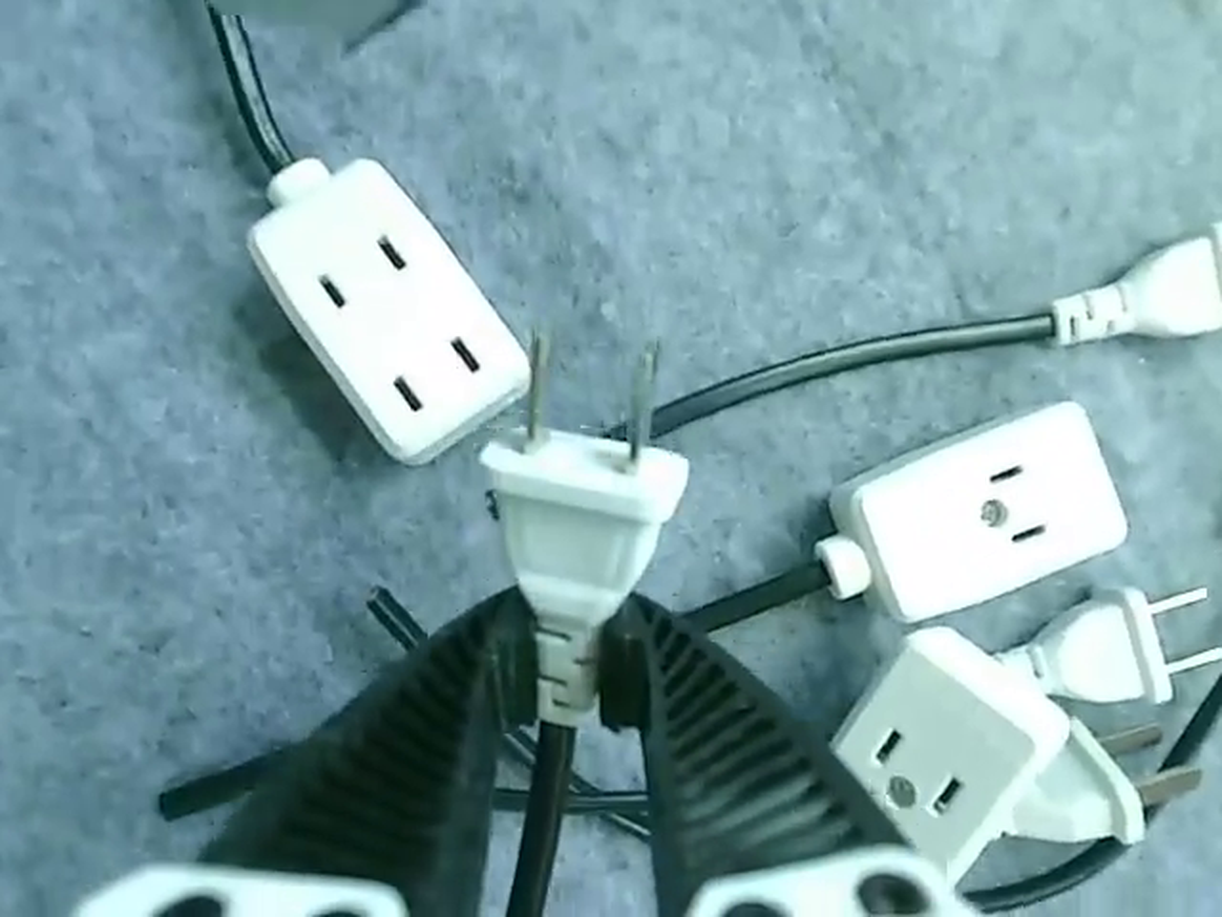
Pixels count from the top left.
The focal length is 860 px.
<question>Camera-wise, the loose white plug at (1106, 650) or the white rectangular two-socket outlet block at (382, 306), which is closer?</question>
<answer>white rectangular two-socket outlet block</answer>
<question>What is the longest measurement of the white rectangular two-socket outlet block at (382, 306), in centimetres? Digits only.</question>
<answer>5.9</answer>
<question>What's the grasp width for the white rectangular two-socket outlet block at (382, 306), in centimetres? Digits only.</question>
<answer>3.0</answer>
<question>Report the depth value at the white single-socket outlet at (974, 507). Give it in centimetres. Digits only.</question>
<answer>16.4</answer>
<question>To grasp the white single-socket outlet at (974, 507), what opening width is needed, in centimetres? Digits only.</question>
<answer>3.1</answer>
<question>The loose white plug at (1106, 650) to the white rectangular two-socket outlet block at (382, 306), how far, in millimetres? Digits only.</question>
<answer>157</answer>
